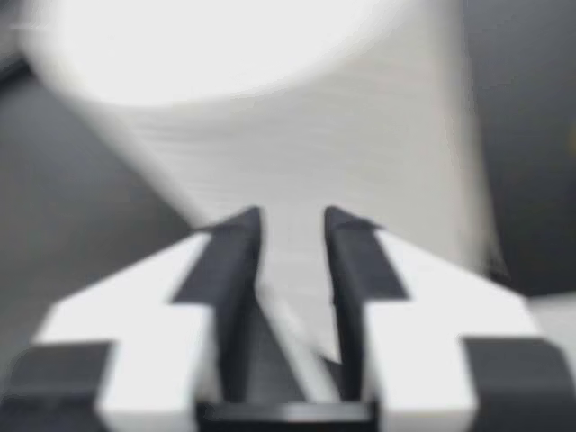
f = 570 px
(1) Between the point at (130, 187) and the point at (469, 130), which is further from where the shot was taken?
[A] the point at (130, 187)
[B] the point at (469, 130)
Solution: A
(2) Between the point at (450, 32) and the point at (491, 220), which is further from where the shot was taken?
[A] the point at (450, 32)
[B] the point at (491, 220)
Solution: A
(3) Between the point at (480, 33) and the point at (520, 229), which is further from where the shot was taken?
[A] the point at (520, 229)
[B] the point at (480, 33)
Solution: B
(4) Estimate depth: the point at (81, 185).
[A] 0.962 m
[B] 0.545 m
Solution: B
